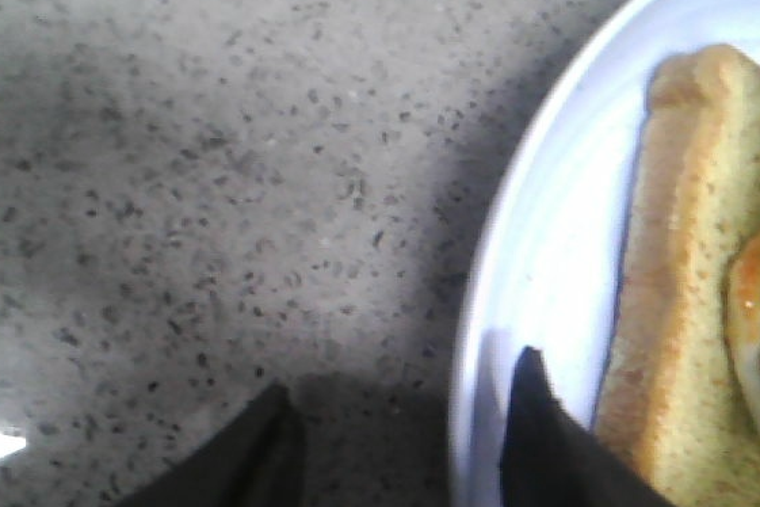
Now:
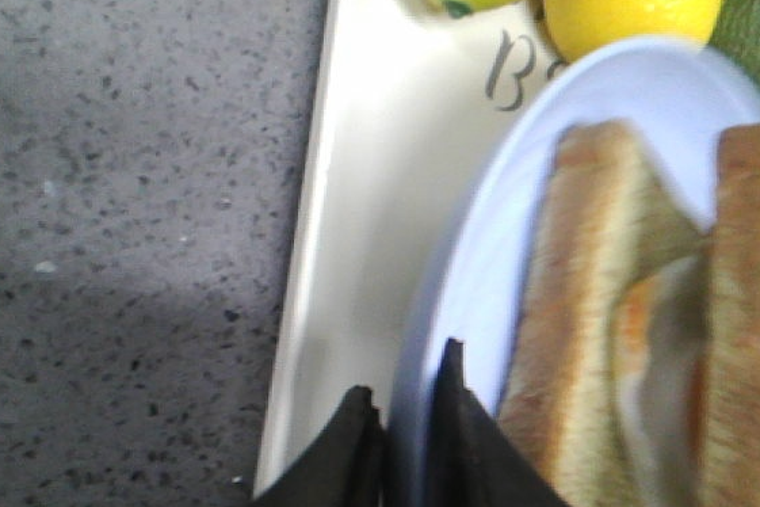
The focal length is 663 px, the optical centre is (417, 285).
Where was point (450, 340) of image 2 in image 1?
moved
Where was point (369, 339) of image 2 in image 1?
out of view
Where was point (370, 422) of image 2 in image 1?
on the gripper
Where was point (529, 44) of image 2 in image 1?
out of view
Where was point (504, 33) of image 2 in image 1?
out of view
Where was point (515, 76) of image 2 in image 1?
out of view
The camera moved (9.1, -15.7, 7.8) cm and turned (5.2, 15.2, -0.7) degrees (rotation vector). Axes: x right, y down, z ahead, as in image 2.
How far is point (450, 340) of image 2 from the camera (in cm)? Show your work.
Match in image 1: it moved, so can't triangulate
Estimated depth ≈ 12.7 cm
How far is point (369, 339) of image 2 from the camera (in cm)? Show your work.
Match in image 1: out of view, so can't triangulate
Estimated depth ≈ 17.7 cm
